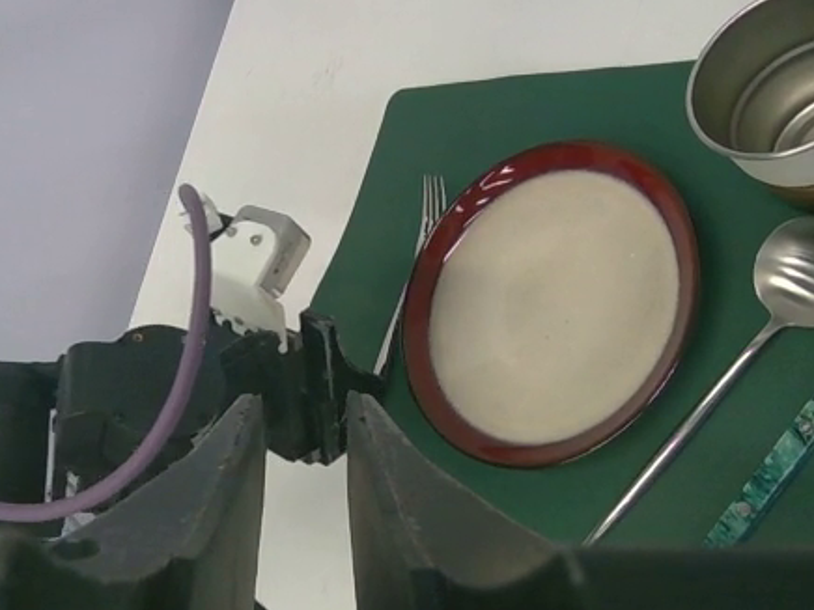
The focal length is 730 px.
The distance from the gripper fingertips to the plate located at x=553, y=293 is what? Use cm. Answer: 32.6 centimetres
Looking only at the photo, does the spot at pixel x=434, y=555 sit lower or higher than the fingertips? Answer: lower
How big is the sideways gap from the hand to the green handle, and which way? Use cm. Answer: right by 21.5 centimetres
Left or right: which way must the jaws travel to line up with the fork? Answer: right
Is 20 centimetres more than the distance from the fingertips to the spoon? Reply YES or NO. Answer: NO
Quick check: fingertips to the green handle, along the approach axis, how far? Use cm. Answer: 7.7 centimetres
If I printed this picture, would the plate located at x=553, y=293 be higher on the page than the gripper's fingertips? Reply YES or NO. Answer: YES
